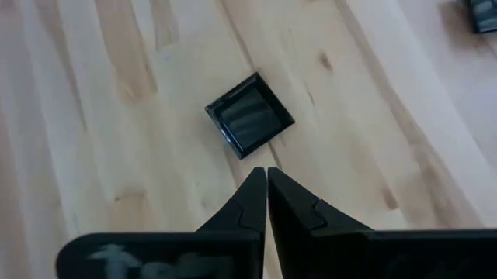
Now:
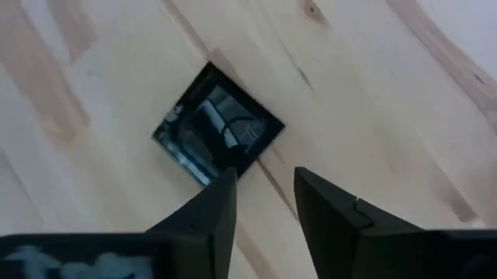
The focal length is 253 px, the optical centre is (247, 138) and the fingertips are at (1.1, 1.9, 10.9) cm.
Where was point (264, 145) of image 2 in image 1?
[276, 132]
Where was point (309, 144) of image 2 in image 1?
[305, 138]
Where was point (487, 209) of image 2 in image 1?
[406, 203]
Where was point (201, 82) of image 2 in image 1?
[246, 84]
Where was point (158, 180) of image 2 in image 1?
[198, 140]
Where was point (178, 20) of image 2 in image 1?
[239, 42]
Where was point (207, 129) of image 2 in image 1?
[241, 116]
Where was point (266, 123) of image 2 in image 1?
[281, 119]
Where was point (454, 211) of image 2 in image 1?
[385, 202]
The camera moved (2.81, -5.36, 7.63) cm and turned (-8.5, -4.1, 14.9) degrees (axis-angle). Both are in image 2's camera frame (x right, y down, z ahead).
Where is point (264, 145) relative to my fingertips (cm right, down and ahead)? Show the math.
In image 1: (276, 132)
Lens distortion: small
Corrected for the turn = (276, 132) rotated by (8.5, 4.1, -14.9) degrees = (287, 84)
Disparity in y = 84 - 145 = -61 px
Pixels from centre = 84 - 138 = -54 px
Depth = (focal length * move down - pixels from centre * move ahead) / disparity = (253 * (-5.36) - (-54) * 7.63) / (-61) = (-1356.08 - (-412.02)) / (-61) = -944.06 / (-61) = 15.5 cm
Right of the camera = (x - centre x) * depth / focal length = (264 - 247) * 15.5 / 253 = 1.0 cm
Down from the camera = (y - centre y) * depth / focal length = (145 - 138) * 15.5 / 253 = 0.4 cm
From the fingertips = (right, down, depth) - fingertips = (1.0, 0.4, 15.5) - (1.1, 1.9, 10.9) = (-0.1, -1.5, 4.6) cm
Is that point where the fingertips would close? no
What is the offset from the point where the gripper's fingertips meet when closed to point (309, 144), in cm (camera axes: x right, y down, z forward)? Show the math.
In image 1: (305, 138)
Lens distortion: small
Corrected for the turn = (305, 138) rotated by (8.5, 4.1, -14.9) degrees = (318, 82)
Disparity in y = 82 - 144 = -62 px
Pixels from centre = 82 - 138 = -56 px
Depth = (focal length * move down - pixels from centre * move ahead) / disparity = (253 * (-5.36) - (-56) * 7.63) / (-62) = (-1356.08 - (-427.28)) / (-62) = -928.8 / (-62) = 15.0 cm
Right of the camera = (x - centre x) * depth / focal length = (309 - 247) * 15.0 / 253 = 3.7 cm
Down from the camera = (y - centre y) * depth / focal length = (144 - 138) * 15.0 / 253 = 0.4 cm
From the fingertips = (right, down, depth) - fingertips = (3.7, 0.4, 15.0) - (1.1, 1.9, 10.9) = (2.6, -1.5, 4.1) cm
Is that point where the fingertips would close? no
